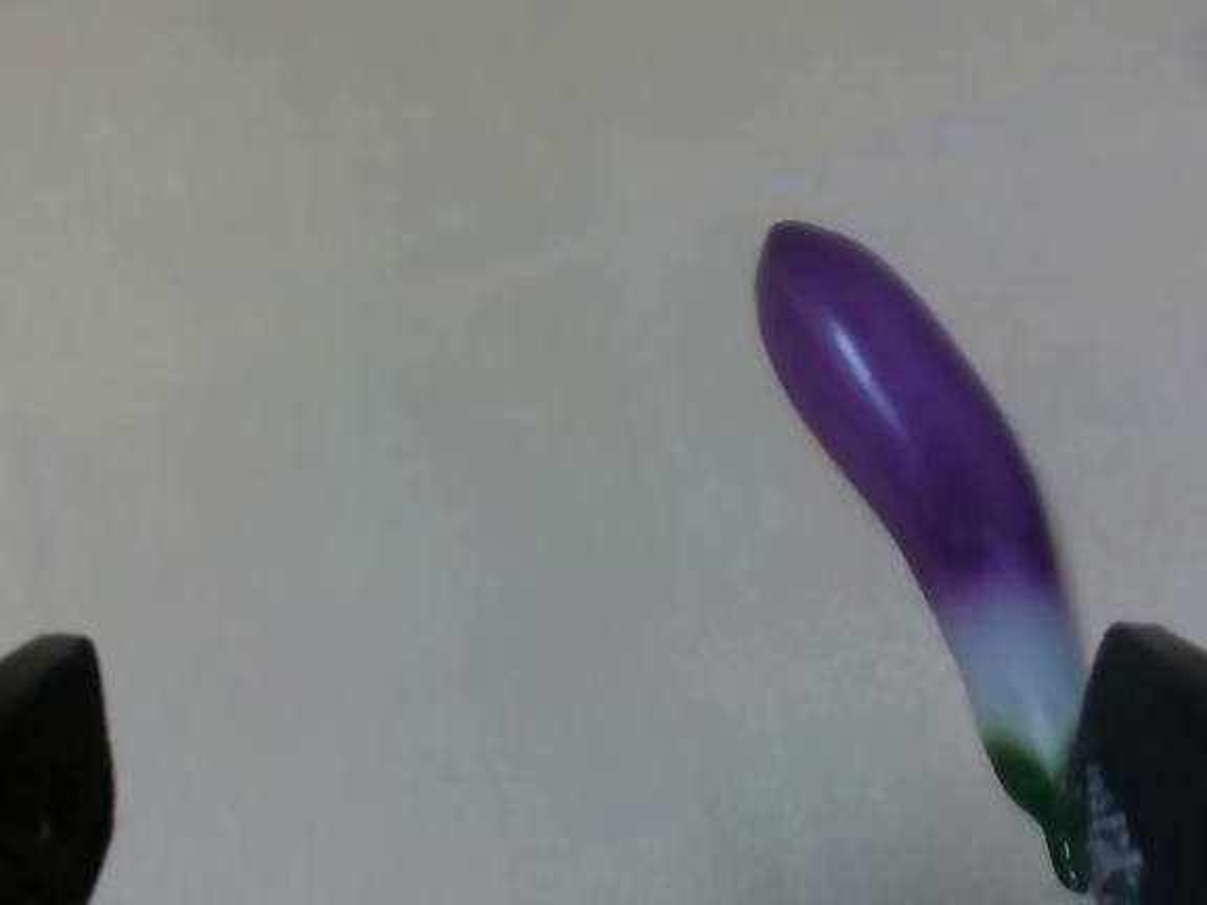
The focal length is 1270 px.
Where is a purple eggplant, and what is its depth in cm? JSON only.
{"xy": [868, 369], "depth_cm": 35.9}
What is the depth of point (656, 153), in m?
0.423
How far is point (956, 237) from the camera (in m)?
0.413
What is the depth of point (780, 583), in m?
0.387
